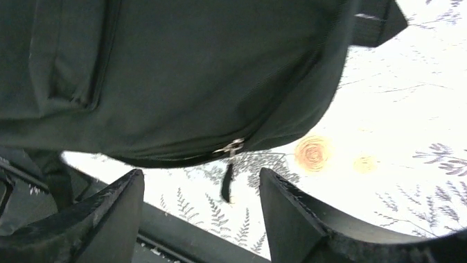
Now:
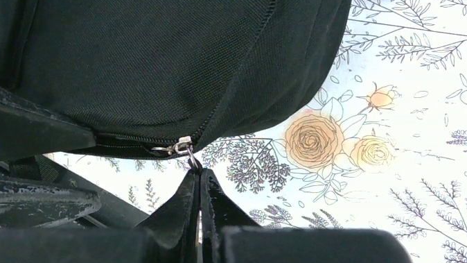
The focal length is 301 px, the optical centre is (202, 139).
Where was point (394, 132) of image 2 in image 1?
[376, 149]
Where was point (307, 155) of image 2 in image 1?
[312, 166]
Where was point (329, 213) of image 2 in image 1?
hidden
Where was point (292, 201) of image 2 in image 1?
hidden
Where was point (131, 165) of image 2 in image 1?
[163, 176]
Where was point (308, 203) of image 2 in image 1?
hidden
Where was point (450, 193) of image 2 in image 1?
[415, 193]
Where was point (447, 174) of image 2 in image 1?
[413, 179]
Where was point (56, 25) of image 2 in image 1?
[130, 60]
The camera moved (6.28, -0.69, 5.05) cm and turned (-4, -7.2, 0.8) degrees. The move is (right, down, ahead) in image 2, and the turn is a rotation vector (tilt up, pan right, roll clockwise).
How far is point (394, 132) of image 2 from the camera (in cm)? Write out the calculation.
In image 1: (376, 149)
Lens distortion: small
Corrected for the turn = (376, 149) rotated by (4, 7.2, -0.8) degrees = (431, 125)
Disparity in x = 431 - 394 = 37 px
Pixels from centre = 431 - 202 = 229 px
Depth = (focal length * move right - pixels from centre * move ahead) / disparity = (301 * 6.28 - 229 * 5.05) / 37 = (1890.28 - 1156.45) / 37 = 733.83 / 37 = 19.8 cm
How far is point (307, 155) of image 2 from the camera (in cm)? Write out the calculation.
In image 1: (312, 166)
Lens distortion: small
Corrected for the turn = (312, 166) rotated by (4, 7.2, -0.8) degrees = (357, 144)
Disparity in x = 357 - 307 = 50 px
Pixels from centre = 357 - 202 = 155 px
Depth = (focal length * move right - pixels from centre * move ahead) / disparity = (301 * 6.28 - 155 * 5.05) / 50 = (1890.28 - 782.75) / 50 = 1107.53 / 50 = 22.2 cm
